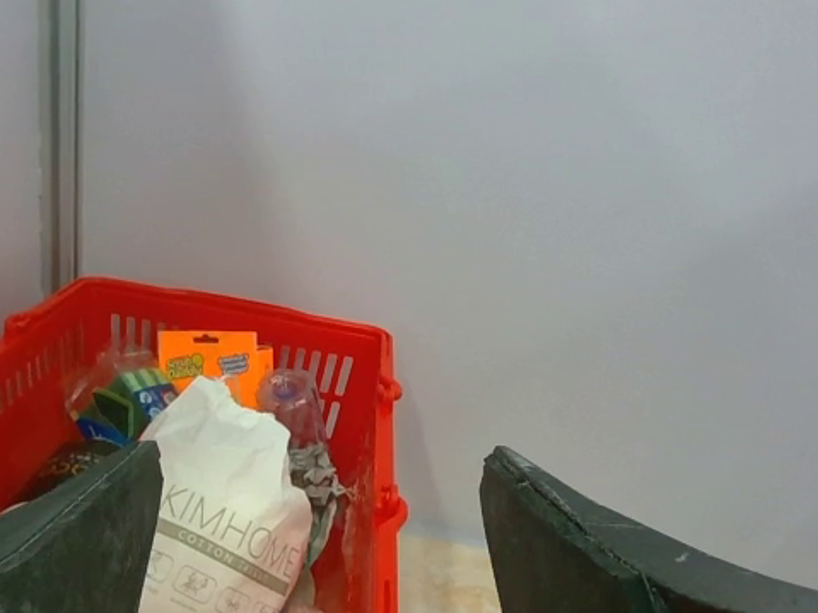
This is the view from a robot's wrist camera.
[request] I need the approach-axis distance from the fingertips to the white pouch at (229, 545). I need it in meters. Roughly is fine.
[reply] 0.10
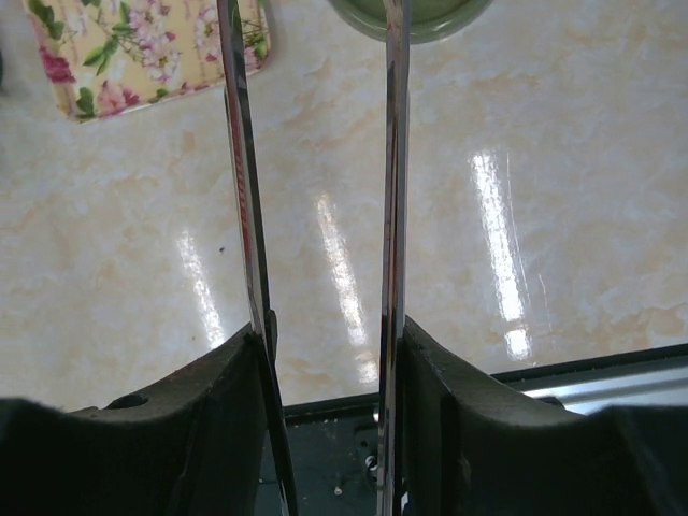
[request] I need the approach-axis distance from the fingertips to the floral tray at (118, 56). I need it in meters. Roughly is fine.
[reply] 0.31
